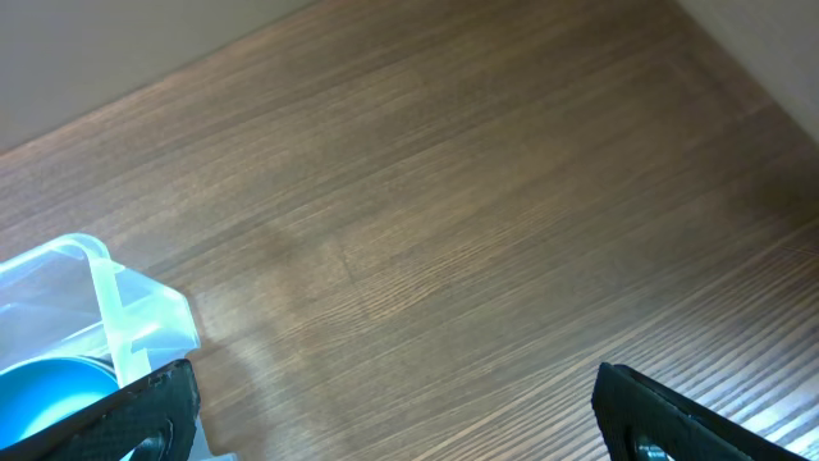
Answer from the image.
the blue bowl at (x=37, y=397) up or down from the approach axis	down
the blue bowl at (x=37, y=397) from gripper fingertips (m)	0.420
